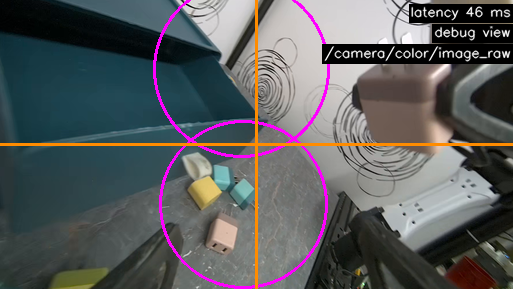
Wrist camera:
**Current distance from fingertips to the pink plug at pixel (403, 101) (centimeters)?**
Roughly 9.4 cm.

